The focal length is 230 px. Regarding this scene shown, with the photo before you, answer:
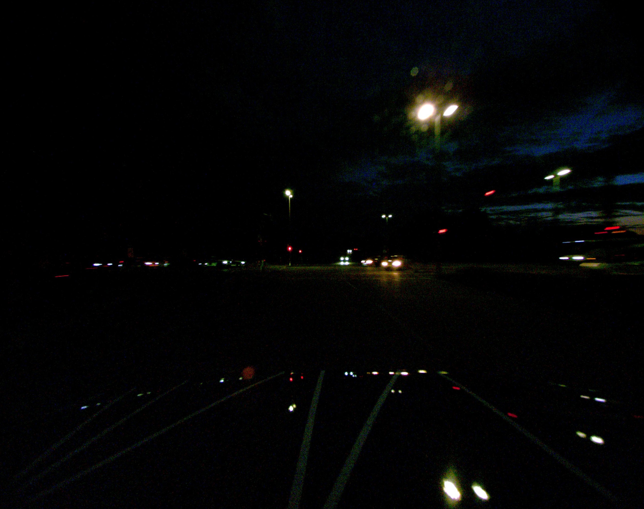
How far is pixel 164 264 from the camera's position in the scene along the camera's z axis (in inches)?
1175

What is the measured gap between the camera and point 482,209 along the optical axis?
52239 mm

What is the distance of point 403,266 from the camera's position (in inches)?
876

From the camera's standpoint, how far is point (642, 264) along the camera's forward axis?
335 inches

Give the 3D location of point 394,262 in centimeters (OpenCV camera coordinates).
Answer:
(712, 52, 2246)

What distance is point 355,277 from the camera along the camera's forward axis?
53.2ft

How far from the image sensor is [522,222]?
33272mm

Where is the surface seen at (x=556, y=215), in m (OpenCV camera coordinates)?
(29.02, -5.17, 28.13)

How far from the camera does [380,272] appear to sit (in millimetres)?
20262

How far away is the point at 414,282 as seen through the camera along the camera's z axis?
12.9 metres

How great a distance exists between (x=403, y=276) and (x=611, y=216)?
1571 centimetres

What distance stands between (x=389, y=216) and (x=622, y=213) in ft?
117

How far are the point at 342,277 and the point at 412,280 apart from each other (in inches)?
190

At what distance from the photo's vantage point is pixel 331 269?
27.4 m

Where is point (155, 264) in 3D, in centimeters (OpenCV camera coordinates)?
(-2003, 84, 2700)
